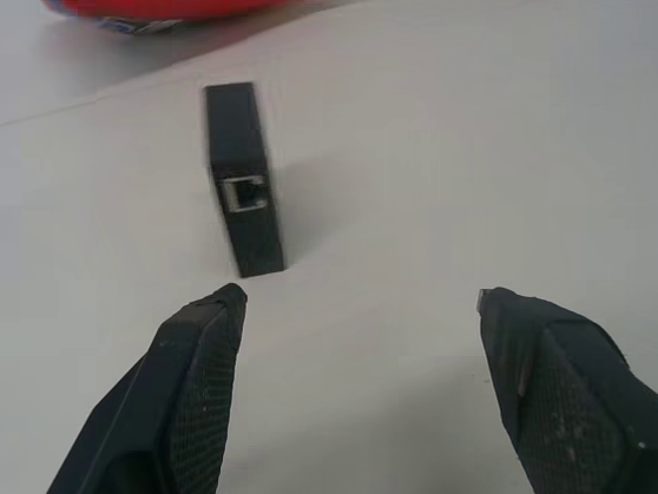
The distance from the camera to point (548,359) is 7cm.
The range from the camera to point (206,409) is 7cm.
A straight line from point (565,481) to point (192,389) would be 6cm long.
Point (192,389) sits 7cm from the camera.
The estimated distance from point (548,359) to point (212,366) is 5cm.
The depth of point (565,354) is 7cm.
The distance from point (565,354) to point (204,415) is 6cm.
